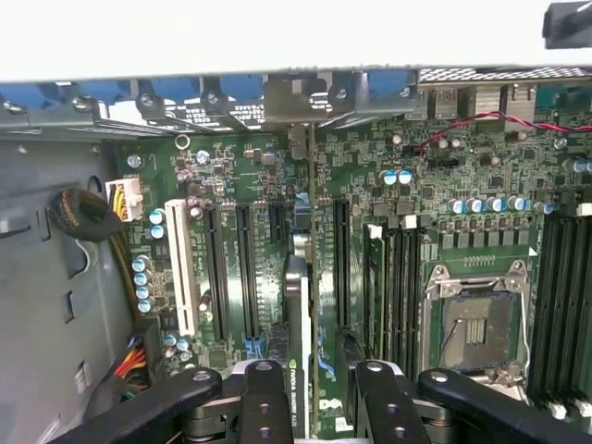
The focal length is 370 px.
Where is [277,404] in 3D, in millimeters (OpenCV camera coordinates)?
(-4, 42, 85)

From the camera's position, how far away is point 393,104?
0.388 feet

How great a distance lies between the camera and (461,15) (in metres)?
0.075

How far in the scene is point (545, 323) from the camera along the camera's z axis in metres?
0.257

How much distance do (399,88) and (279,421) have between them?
0.095 m

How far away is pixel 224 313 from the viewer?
0.241m

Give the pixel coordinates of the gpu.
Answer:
[296,342]

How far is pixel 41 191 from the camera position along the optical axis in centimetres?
16.0

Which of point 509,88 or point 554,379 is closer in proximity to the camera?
point 509,88

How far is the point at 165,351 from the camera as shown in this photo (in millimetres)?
238

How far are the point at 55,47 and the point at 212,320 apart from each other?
0.199 meters

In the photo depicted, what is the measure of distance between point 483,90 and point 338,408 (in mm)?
229

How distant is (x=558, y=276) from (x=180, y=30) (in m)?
0.281

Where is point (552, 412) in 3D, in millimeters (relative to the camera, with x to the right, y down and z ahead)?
(186, 134, 260)

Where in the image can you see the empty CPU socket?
[476, 325]

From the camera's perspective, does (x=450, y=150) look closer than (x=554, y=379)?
Yes

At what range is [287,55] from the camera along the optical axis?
0.075 meters

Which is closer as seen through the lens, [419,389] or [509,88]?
[419,389]

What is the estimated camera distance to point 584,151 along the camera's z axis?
0.775ft
